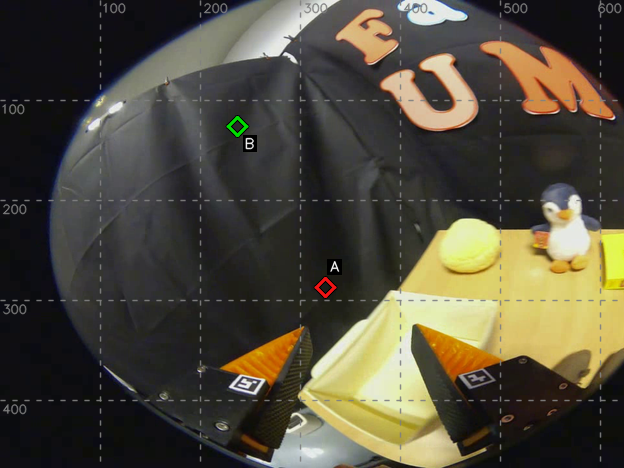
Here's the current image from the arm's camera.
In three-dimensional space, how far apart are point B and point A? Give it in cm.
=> 81.7cm
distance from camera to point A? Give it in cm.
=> 81.8cm
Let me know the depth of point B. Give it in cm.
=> 70.8cm
